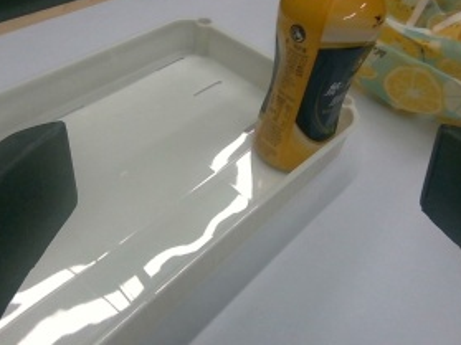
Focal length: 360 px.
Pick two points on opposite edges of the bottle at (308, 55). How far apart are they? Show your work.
True size ≈ 5.0 cm
Opposite edges: (276, 49), (358, 65)
Size in the image = √((358 − 276)² + (65 − 49)²) = 84 px
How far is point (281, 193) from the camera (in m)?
0.24
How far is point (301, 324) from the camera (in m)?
0.20
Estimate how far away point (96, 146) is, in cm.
28.6
